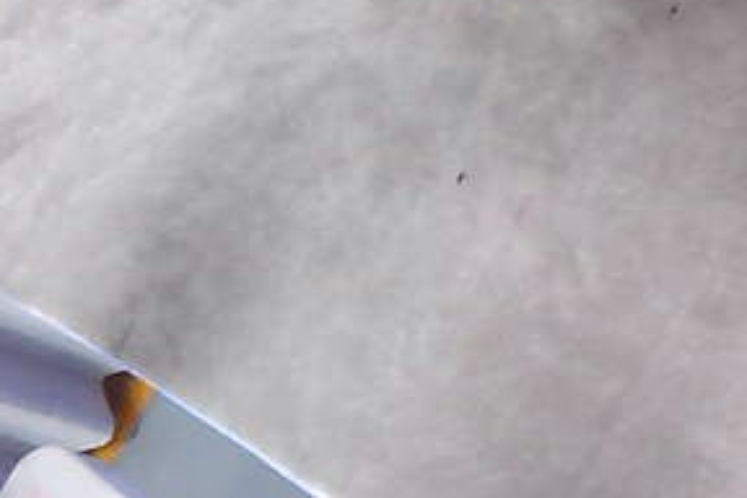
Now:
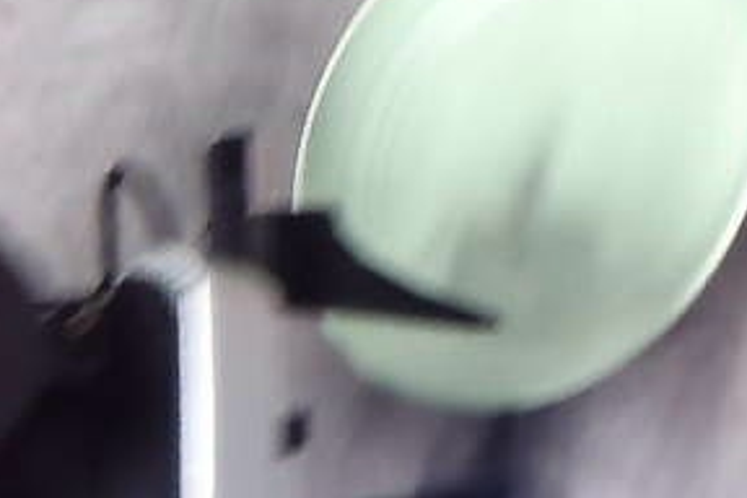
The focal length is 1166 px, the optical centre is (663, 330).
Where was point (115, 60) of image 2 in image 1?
[328, 50]
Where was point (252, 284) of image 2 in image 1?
moved
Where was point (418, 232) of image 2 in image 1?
[606, 220]
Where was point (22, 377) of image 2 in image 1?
moved
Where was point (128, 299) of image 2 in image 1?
moved
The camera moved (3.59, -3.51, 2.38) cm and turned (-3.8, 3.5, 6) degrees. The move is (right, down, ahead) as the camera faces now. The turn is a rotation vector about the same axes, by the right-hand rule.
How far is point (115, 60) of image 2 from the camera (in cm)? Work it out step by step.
In image 1: (328, 50)
Lens distortion: small
With the camera's turn undone = (328, 50) rotated by (3.8, -3.5, -6) degrees = (210, 2)
Parallax in x = 210 - 115 = 95 px
Pixels from centre = 210 - 663 = -453 px
Depth = (focal length × move right - pixels from centre × move ahead) / parallax = (1166 × 3.59 - (-453) × 2.38) / 95 = (4185.94 - (-1078.14)) / 95 = 5264.08 / 95 = 55.4 cm
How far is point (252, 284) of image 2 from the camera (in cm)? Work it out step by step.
In image 1: it moved, so can't triangulate
Depth by eye ≈ 28.4 cm
